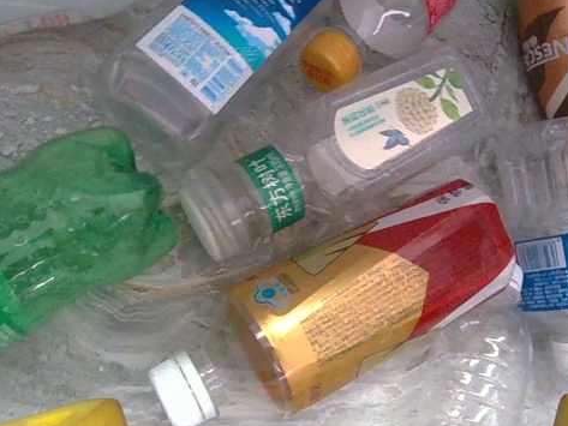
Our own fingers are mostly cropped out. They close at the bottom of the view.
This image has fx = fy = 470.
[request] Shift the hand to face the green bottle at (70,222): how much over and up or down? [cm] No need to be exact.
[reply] Roughly 9 cm to the left and 1 cm up.
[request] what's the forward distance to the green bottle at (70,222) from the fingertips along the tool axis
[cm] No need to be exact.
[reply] Looks like 8 cm.
